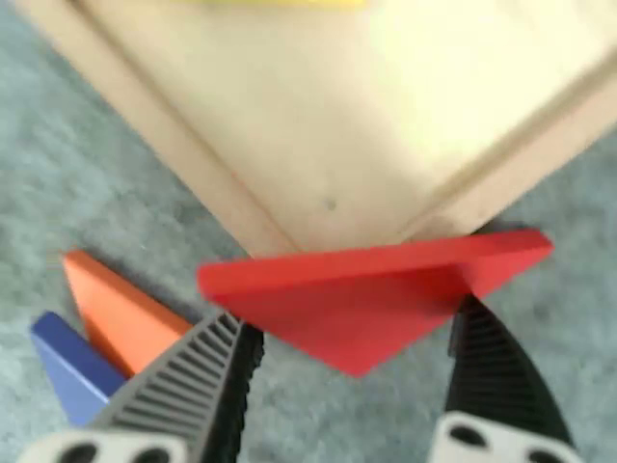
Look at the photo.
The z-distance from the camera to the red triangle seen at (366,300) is 4in.
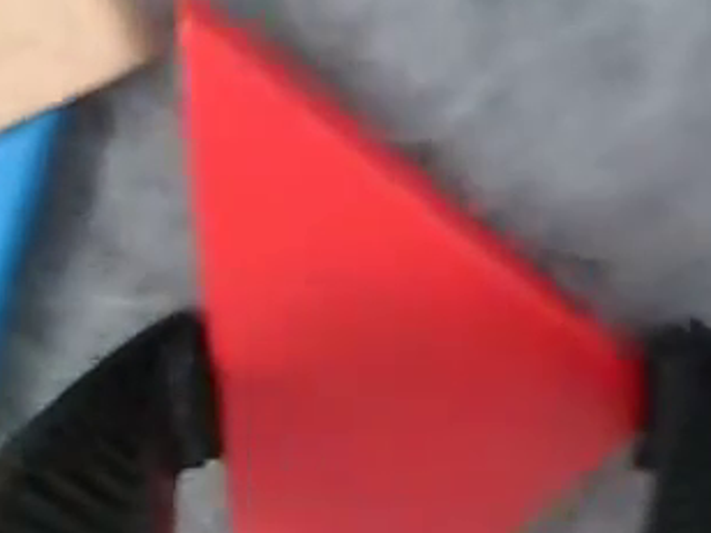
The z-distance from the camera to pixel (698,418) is 4in.
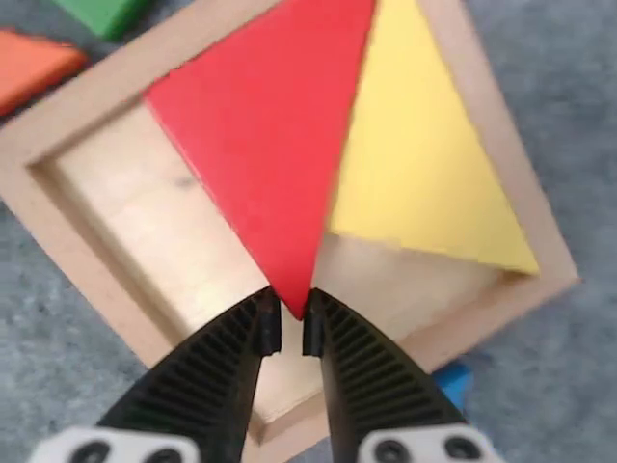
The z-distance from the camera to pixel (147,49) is 4in.
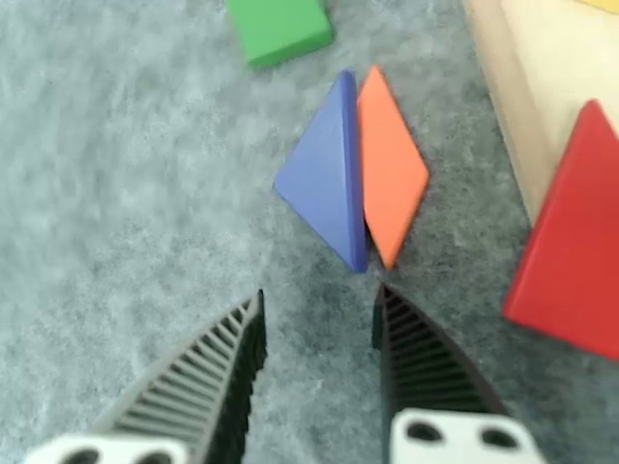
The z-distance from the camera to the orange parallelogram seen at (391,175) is 5in.
